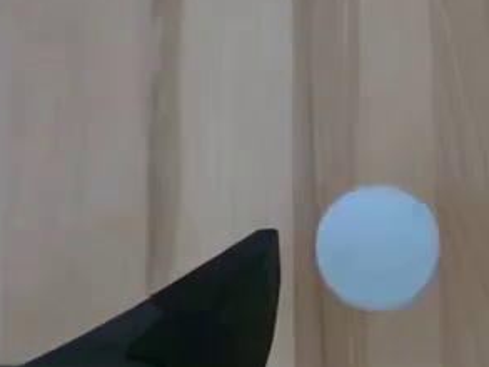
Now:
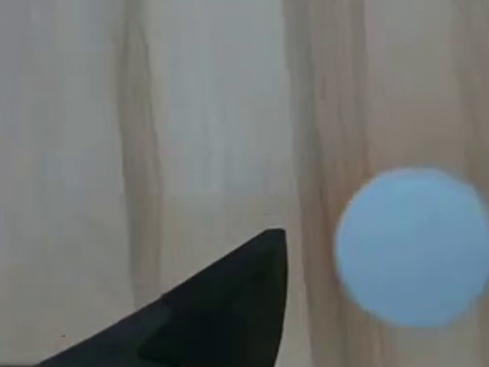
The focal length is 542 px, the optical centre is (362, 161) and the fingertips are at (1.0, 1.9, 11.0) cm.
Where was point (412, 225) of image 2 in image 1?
[375, 226]
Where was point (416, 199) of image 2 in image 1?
[379, 206]
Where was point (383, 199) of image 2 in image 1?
[356, 209]
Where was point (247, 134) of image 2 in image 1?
[254, 159]
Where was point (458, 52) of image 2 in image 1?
[435, 97]
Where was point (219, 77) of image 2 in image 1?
[234, 112]
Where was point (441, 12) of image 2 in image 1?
[423, 64]
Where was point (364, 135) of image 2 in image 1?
[353, 164]
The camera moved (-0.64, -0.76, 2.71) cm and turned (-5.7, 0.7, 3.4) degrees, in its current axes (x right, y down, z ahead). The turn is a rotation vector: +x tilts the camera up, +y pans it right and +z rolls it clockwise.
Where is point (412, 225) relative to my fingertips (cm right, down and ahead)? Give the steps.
Same point in image 1: (375, 226)
Lens distortion: small
Corrected for the turn = (375, 226) rotated by (5.7, -0.7, -3.4) degrees = (371, 171)
Parallax in y = 171 - 225 = -54 px
Pixels from centre = 171 - 161 = 10 px
Depth = (focal length · move down - pixels from centre · move ahead) / parallax = (542 · (-0.76) - 10 · 2.71) / (-54) = (-411.92 - 27.1) / (-54) = -439.02 / (-54) = 8.1 cm
Right of the camera = (x - centre x) · depth / focal length = (412 - 362) · 8.1 / 542 = 0.7 cm
Down from the camera = (y - centre y) · depth / focal length = (225 - 161) · 8.1 / 542 = 1.0 cm
From the fingertips = (right, down, depth) - fingertips = (0.7, 1.0, 8.1) - (1.0, 1.9, 11.0) = (-0.3, -0.9, -2.9) cm
Would closing now pinch that exact spot? no
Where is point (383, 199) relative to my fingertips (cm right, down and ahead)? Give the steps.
Same point in image 1: (356, 209)
Lens distortion: small
Corrected for the turn = (356, 209) rotated by (5.7, -0.7, -3.4) degrees = (351, 155)
Parallax in y = 155 - 199 = -44 px
Pixels from centre = 155 - 161 = -6 px
Depth = (focal length · move down - pixels from centre · move ahead) / parallax = (542 · (-0.76) - (-6) · 2.71) / (-44) = (-411.92 - (-16.26)) / (-44) = -395.66 / (-44) = 9.0 cm
Right of the camera = (x - centre x) · depth / focal length = (383 - 362) · 9.0 / 542 = 0.3 cm
Down from the camera = (y - centre y) · depth / focal length = (199 - 161) · 9.0 / 542 = 0.6 cm
From the fingertips = (right, down, depth) - fingertips = (0.3, 0.6, 9.0) - (1.0, 1.9, 11.0) = (-0.7, -1.3, -2.0) cm
Would closing now pinch that exact spot? no
